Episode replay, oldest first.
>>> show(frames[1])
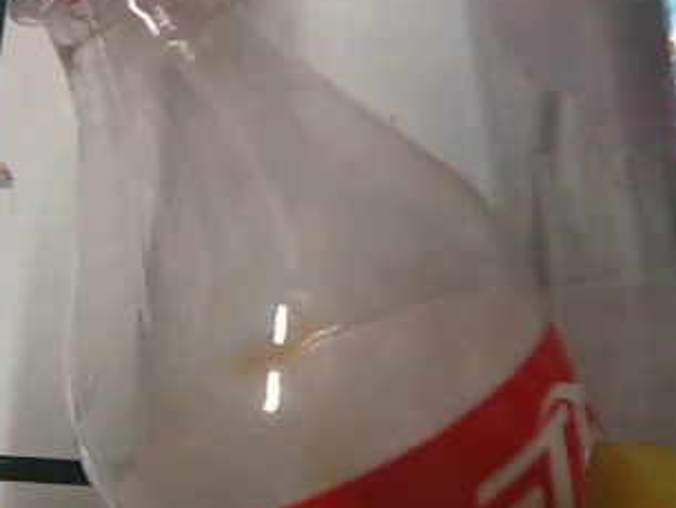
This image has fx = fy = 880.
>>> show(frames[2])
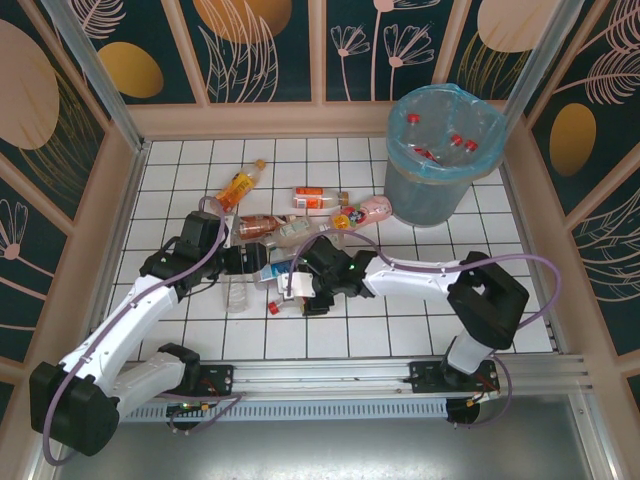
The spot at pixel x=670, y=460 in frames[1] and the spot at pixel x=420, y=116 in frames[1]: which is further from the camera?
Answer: The spot at pixel x=420, y=116 in frames[1].
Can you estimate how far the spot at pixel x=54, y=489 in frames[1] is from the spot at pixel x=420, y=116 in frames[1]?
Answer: 8.7 centimetres.
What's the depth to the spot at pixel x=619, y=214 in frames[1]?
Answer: 13.4 centimetres.
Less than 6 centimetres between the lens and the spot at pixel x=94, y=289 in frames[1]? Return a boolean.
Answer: False
